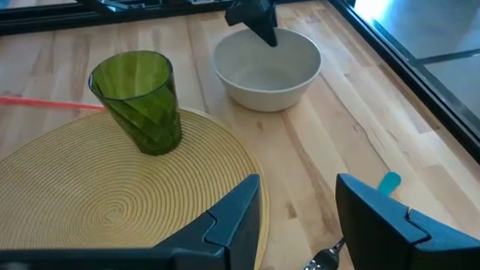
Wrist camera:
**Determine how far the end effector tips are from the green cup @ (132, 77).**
33.0 centimetres in a straight line.

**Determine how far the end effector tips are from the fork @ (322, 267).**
22.5 centimetres in a straight line.

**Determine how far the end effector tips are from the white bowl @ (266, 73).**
42.1 centimetres in a straight line.

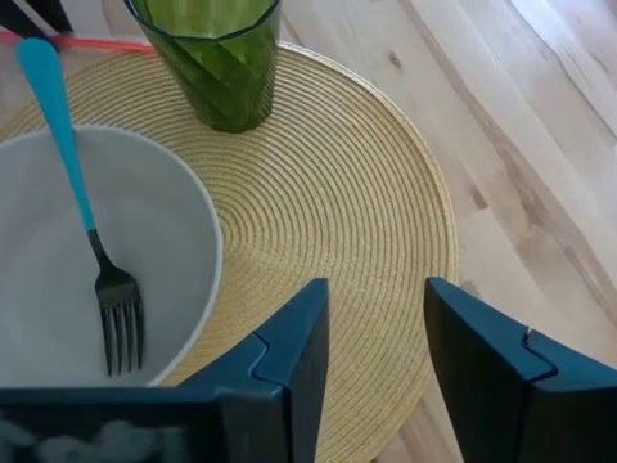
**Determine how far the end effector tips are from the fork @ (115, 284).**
23.6 centimetres in a straight line.

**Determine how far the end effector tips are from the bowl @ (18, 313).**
28.1 centimetres in a straight line.

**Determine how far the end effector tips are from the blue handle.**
25.0 centimetres in a straight line.

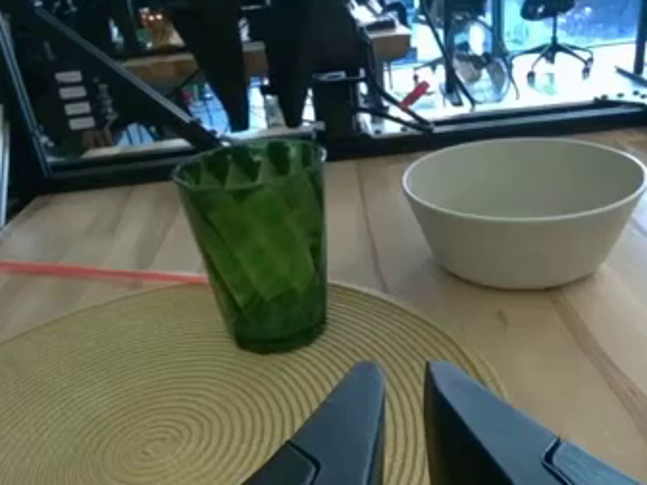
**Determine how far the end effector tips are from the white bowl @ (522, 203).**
43.6 centimetres in a straight line.

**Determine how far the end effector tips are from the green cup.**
24.3 centimetres in a straight line.

